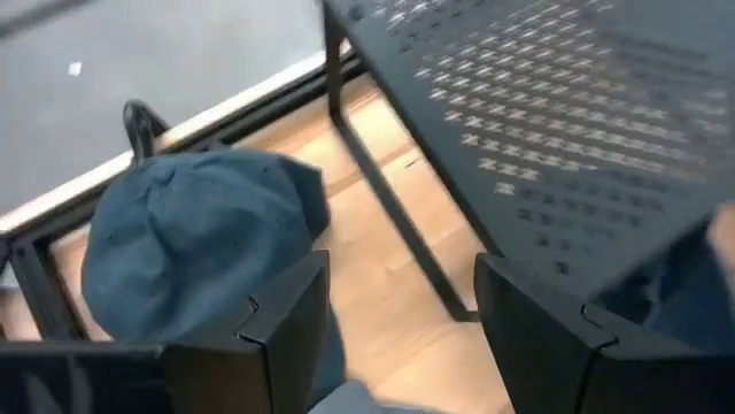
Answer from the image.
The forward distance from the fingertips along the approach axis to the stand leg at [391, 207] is 24 centimeters.
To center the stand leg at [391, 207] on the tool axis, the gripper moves 1 centimeter to the right and 6 centimeters down.
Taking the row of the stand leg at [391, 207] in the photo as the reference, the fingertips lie below it.
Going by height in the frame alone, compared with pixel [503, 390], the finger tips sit higher.
